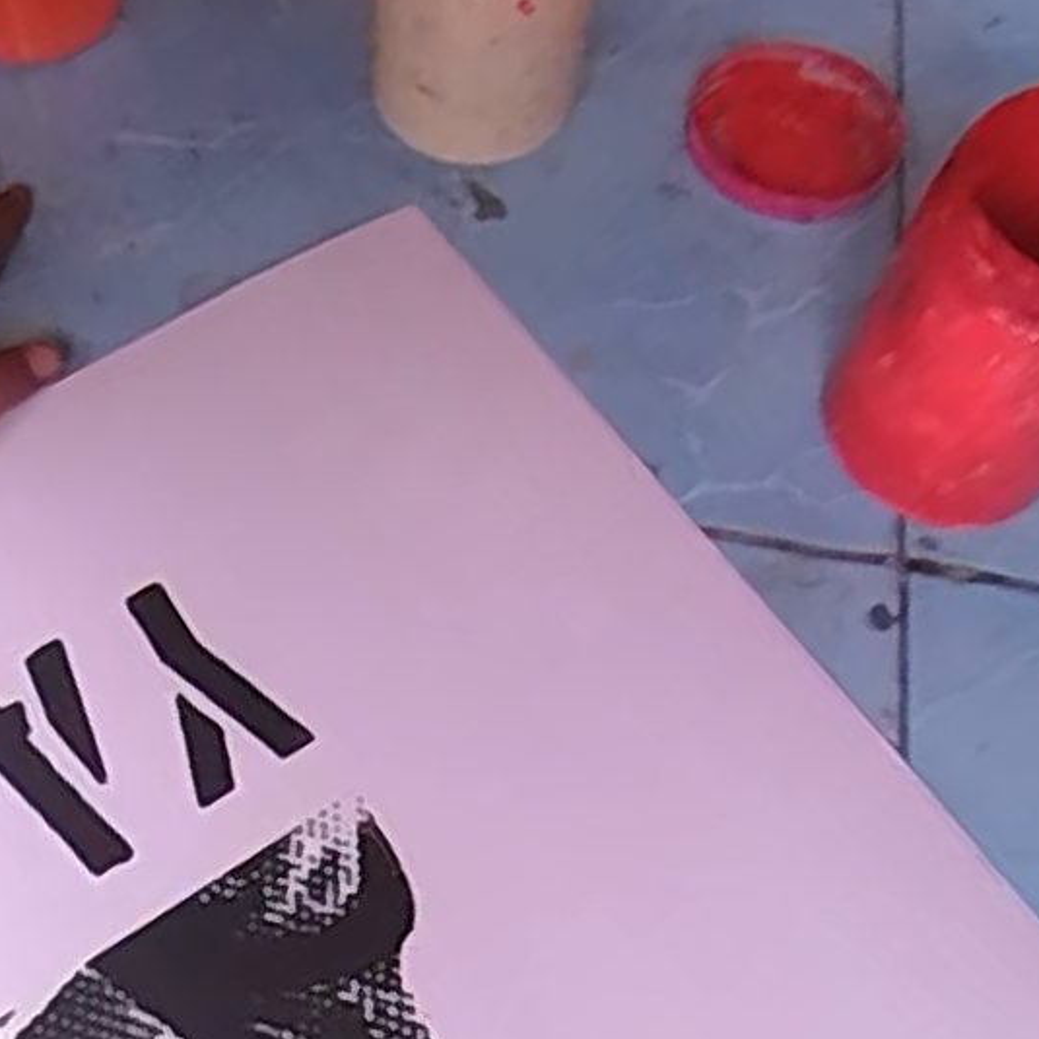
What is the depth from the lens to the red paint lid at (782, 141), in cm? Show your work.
Opposite edges: (684, 130), (907, 130)
Physical size parallel to the image plane ≈ 9.8 cm
Apparent size = 907 - 684 = 223 px
Focal length ≈ 1330 px
Depth = focal length * physical size / apparent size = 1330 * 9.8 / 223 = 58.4 cm
